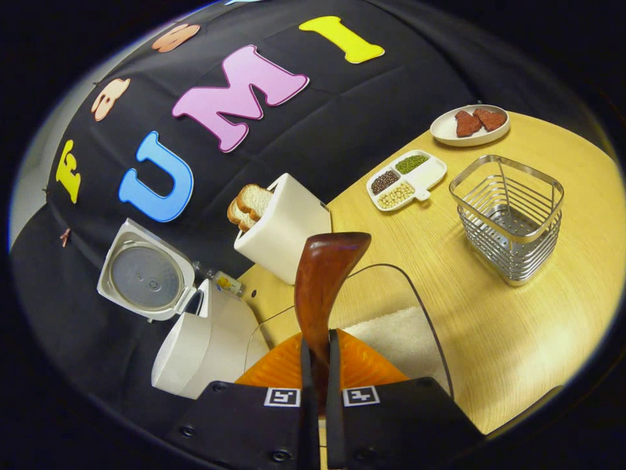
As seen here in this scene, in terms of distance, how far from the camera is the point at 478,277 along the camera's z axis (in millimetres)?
166

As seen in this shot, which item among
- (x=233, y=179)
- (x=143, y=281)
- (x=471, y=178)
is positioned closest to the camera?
(x=471, y=178)

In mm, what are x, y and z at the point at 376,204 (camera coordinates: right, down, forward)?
(116, -63, 368)

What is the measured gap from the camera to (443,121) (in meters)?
0.348

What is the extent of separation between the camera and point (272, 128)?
1.744ft

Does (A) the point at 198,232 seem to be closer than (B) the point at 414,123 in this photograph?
No

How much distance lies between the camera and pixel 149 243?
0.373m

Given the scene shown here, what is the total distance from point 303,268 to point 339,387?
0.064 metres

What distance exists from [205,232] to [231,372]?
24.25 inches

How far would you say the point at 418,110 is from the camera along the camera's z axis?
1.610 ft

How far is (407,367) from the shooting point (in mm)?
157

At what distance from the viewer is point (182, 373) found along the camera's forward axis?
0.578 ft

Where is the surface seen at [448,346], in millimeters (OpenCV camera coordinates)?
(132, 124, 145)

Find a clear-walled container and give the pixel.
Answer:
(416, 307)

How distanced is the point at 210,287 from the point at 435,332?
14.87 inches

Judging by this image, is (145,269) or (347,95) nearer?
(145,269)

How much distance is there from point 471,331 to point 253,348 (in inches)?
11.67

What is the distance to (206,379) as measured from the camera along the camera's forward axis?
193mm

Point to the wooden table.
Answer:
[526, 339]
